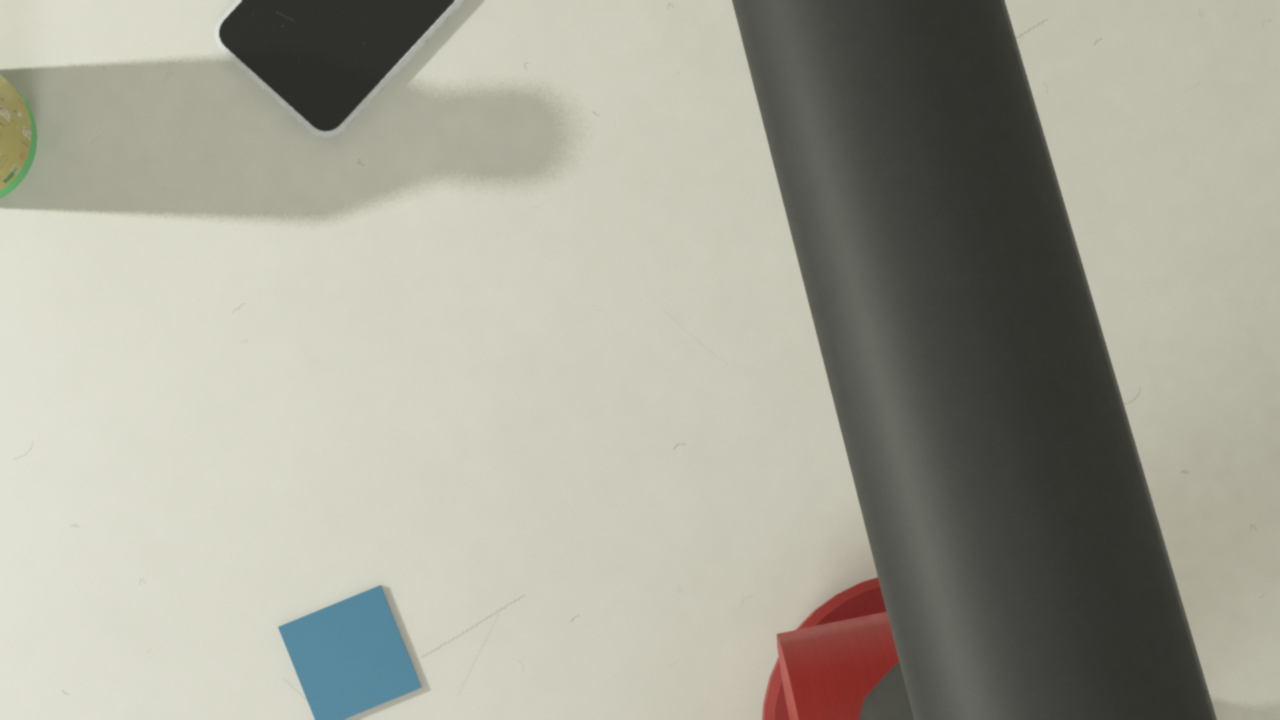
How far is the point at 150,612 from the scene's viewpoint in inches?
58.48

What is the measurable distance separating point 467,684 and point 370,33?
0.900 feet

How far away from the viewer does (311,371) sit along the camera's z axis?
4.901 ft

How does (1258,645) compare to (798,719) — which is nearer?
(798,719)

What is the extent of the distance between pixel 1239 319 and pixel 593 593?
293 millimetres

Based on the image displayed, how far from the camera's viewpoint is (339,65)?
1497 millimetres

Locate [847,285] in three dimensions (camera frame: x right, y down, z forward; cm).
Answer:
(5.5, -2.0, 95.3)

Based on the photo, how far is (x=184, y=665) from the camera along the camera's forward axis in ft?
4.867

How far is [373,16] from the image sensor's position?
149.8 centimetres

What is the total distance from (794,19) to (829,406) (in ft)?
1.707

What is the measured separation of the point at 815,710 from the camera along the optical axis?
1334 mm

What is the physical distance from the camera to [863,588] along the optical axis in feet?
4.765

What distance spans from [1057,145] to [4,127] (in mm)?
435

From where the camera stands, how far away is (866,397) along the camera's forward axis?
3.089 ft

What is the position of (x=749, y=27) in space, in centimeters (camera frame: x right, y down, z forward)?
(3.1, -9.4, 100.8)

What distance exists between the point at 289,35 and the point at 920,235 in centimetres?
60.5

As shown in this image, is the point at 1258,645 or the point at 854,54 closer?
the point at 854,54

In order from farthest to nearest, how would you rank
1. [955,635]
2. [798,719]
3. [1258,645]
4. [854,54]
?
1. [1258,645]
2. [798,719]
3. [854,54]
4. [955,635]

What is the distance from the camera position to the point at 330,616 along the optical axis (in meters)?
1.482

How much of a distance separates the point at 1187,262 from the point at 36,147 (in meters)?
0.484

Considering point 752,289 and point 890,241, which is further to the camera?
point 752,289

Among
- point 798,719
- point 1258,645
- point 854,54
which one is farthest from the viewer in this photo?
point 1258,645

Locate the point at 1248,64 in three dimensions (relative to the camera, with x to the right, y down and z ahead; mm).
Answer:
(256, -124, 1504)
